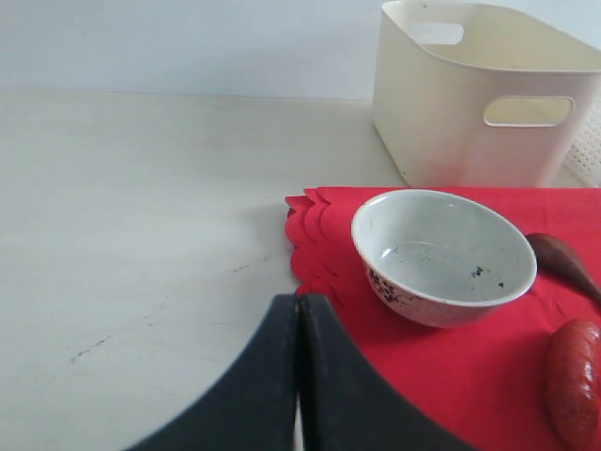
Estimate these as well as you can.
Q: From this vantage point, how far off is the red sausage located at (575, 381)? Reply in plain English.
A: I'd estimate 0.268m.
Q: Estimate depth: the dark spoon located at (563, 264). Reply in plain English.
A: Roughly 0.371m from the viewpoint.
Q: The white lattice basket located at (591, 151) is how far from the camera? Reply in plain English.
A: 0.520m from the camera.
